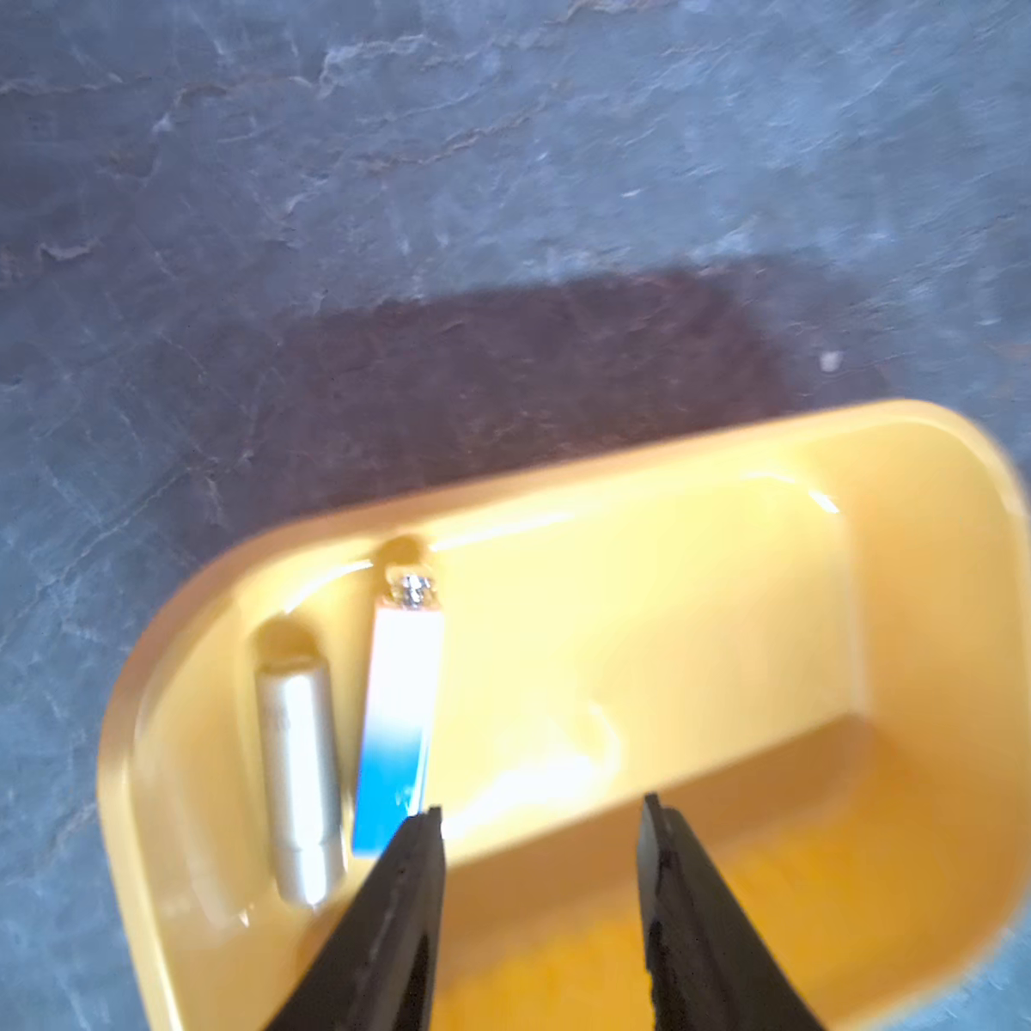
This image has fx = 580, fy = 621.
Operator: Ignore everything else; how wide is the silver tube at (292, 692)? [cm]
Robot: 2.0 centimetres
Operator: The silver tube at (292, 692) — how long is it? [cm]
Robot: 6.7 centimetres
